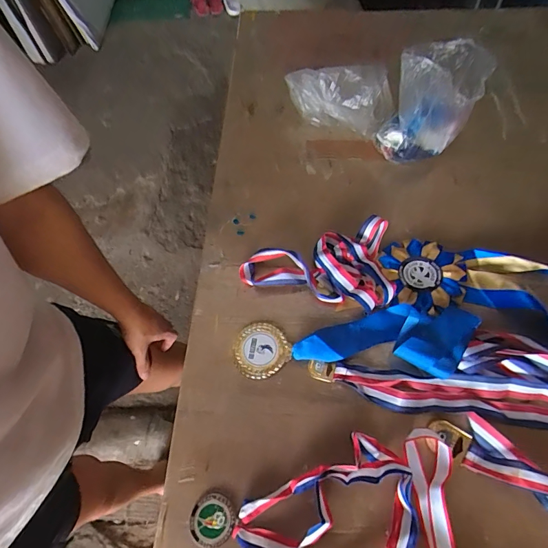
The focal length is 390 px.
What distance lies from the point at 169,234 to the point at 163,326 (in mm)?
951

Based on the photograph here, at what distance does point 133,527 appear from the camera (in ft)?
3.551

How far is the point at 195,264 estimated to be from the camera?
4.802 feet

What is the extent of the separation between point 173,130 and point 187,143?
0.169 m

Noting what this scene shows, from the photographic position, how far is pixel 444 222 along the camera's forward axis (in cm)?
62.7

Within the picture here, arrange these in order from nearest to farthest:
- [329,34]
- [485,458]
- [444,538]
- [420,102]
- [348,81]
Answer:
[444,538], [485,458], [420,102], [348,81], [329,34]

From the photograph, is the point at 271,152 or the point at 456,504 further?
the point at 271,152

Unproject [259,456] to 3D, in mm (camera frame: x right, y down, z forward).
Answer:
(-17, 215, 459)

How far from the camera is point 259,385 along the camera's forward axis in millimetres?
502

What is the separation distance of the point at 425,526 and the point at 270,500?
0.165 meters

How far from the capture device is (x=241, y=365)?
0.509 metres

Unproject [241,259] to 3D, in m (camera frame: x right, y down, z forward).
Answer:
(-0.049, -0.023, 0.595)

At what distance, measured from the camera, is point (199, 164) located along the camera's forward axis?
168.8 centimetres

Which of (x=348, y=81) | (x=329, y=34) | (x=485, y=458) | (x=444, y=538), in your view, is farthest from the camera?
(x=329, y=34)

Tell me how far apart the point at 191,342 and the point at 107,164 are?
1.545 metres

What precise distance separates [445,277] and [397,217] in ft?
0.476

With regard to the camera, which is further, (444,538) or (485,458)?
(485,458)

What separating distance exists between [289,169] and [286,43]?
49.0cm

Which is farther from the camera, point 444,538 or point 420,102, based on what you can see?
point 420,102

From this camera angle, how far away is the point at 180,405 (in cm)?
48.5

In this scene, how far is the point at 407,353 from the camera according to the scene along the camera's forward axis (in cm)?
48.4

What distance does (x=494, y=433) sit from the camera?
0.448 metres

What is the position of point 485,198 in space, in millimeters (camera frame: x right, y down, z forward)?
(336, -120, 620)
